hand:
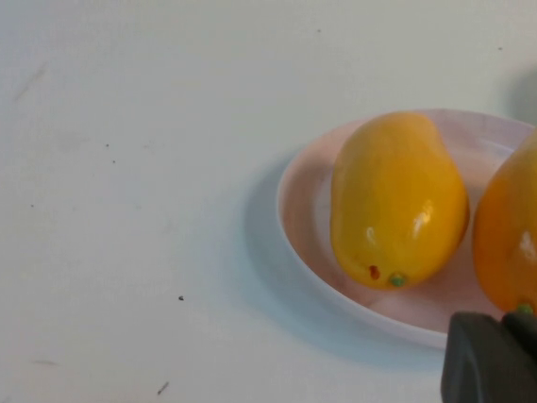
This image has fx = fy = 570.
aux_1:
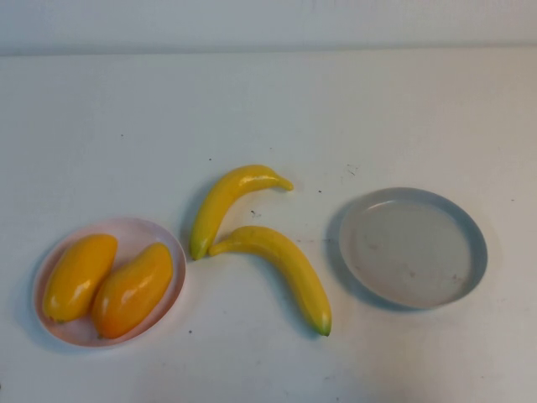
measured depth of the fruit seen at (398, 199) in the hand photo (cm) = 24.4
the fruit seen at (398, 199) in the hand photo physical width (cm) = 6.2
